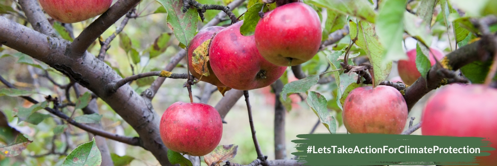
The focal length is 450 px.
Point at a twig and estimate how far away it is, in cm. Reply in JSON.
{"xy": [143, 75], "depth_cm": 53.3}
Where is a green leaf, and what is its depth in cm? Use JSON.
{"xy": [370, 49], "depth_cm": 45.7}
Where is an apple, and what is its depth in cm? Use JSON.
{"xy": [240, 61], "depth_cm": 45.3}
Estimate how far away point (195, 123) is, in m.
0.492
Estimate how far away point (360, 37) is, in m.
0.460
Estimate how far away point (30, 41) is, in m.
0.555
